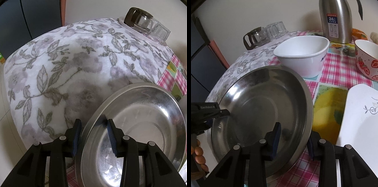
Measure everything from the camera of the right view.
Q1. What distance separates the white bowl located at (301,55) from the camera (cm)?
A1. about 13.3 cm

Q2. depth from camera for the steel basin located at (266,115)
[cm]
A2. about 15.7 cm

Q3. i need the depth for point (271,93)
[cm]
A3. about 17.9 cm

